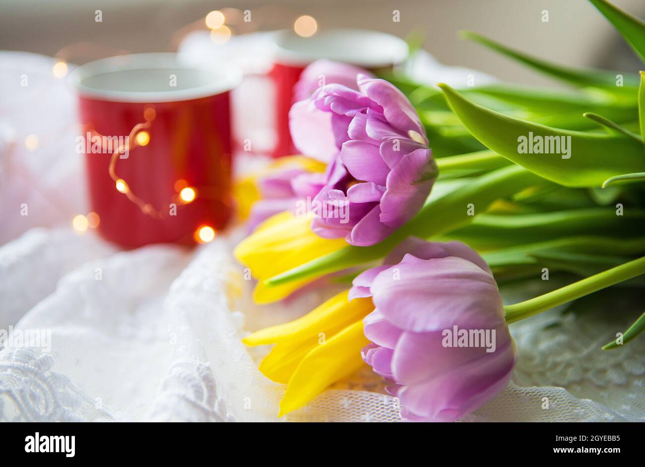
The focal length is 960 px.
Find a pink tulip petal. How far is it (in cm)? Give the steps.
Position in the image: (437, 295)
Edges: (371, 290), (500, 300)
Size in the image = sqrt((500 - 371)**2 + (300 - 290)**2) = 129 px
True size ~ 4.8 cm
Distance from the camera = focal length * true size / size in the image = 960 * 4.8 / 129 = 35.7 cm
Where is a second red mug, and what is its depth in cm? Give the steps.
Position in the image: (329, 49)
Edges: (275, 94), (390, 34)
Size in the image = sqrt((390 - 275)**2 + (94 - 34)**2) = 130 px
True size ~ 8.0 cm
Distance from the camera = focal length * true size / size in the image = 960 * 8.0 / 130 = 59.1 cm
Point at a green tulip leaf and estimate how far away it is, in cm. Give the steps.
Position in the image: (425, 221)
Edges: (266, 285), (531, 172)
Size in the image = sqrt((531 - 266)**2 + (285 - 172)**2) = 288 px
True size ~ 12.2 cm
Distance from the camera = focal length * true size / size in the image = 960 * 12.2 / 288 = 40.7 cm
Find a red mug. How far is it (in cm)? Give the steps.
Position in the image: (157, 146)
Edges: (144, 53), (169, 241)
Size in the image = sqrt((169 - 144)**2 + (241 - 53)**2) = 190 px
True size ~ 9.7 cm
Distance from the camera = focal length * true size / size in the image = 960 * 9.7 / 190 = 49.0 cm
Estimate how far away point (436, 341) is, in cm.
34.8
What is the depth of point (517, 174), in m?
0.41
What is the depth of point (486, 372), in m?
0.36
